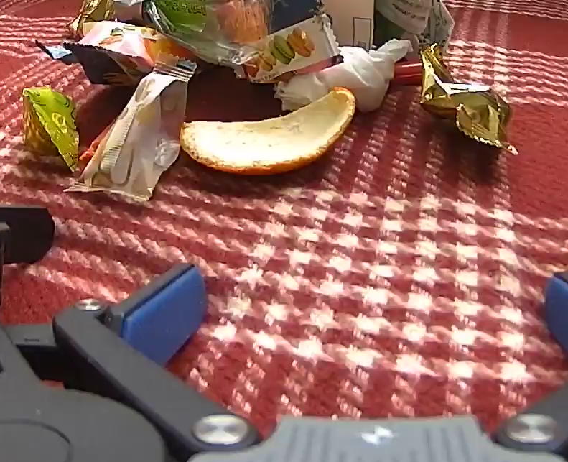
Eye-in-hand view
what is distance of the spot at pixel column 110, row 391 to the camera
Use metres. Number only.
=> 0.074
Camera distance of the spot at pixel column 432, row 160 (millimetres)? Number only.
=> 206
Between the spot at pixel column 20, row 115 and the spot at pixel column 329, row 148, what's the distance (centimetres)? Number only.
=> 16.8
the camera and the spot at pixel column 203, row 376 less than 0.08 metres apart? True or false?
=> False
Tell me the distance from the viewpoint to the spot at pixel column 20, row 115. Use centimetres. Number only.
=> 25.4
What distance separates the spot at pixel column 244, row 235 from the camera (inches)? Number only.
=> 7.2
